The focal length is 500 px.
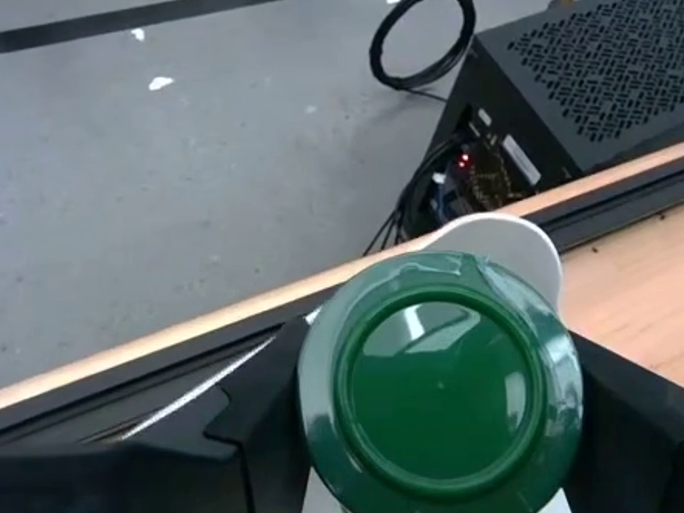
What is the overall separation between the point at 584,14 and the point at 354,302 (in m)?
0.795

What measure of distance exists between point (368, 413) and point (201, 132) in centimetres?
124.6

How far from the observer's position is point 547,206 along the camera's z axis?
0.220m

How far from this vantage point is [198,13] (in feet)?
4.517

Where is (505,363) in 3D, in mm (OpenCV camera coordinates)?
(25, 16, 74)

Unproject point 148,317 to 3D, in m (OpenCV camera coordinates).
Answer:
(-0.392, 0.125, 1.041)

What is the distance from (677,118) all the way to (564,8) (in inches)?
8.76

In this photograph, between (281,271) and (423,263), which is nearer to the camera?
(423,263)

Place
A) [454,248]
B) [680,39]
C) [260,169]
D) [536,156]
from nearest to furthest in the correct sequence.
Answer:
[454,248]
[536,156]
[680,39]
[260,169]

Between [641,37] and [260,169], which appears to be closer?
[641,37]

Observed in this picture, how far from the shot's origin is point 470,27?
1.199 metres

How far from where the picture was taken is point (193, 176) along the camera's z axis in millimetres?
1178

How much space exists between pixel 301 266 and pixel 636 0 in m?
0.779

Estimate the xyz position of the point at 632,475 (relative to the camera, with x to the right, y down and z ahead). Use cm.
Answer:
(3.9, 2.9, 6.4)

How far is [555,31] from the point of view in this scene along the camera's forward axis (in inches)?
26.74

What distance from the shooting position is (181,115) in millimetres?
1240

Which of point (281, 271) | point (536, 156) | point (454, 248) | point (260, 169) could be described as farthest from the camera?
point (260, 169)

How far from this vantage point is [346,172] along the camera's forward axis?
48.32 inches

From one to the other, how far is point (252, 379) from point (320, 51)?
141.6cm

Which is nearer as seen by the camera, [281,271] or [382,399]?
[382,399]

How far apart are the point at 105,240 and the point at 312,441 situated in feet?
3.733

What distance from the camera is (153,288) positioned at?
3.500ft

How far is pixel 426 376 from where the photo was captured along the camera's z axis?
2.91 inches
